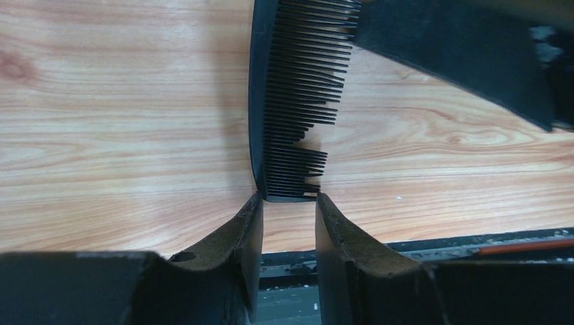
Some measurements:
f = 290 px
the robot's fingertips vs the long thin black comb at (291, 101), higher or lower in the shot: lower
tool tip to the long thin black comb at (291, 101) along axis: 0.016 m
